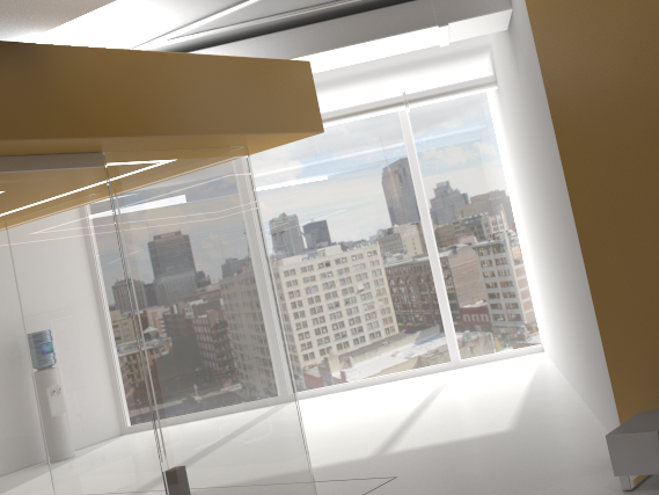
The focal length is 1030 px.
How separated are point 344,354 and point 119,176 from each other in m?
9.21

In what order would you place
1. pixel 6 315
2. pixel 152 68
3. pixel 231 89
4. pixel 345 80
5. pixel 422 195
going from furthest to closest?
pixel 422 195, pixel 345 80, pixel 231 89, pixel 152 68, pixel 6 315

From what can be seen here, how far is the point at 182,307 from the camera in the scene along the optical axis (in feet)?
28.1

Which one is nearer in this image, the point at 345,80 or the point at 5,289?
the point at 5,289

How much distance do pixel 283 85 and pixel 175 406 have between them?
3034mm

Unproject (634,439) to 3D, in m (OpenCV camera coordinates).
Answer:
(2.19, 1.38, 7.42)

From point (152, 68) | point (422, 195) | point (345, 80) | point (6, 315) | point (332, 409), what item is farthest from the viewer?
point (422, 195)

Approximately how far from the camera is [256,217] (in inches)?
374

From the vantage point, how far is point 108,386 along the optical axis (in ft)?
25.8

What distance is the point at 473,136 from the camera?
16.7 meters

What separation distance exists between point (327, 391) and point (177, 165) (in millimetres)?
8814

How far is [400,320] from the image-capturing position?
1686cm

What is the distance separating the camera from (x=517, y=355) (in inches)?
653

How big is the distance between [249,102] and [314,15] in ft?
5.49

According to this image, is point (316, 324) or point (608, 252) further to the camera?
point (316, 324)

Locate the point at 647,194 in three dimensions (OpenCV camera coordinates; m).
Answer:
(2.56, -0.43, 8.20)

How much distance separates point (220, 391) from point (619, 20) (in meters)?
4.50

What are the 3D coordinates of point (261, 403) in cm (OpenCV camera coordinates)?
(-60, 136, 912)

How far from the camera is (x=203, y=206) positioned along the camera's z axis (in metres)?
8.96

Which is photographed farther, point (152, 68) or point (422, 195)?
point (422, 195)

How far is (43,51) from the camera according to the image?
23.8 feet

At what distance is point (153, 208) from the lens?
850cm

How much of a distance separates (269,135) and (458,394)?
19.9ft
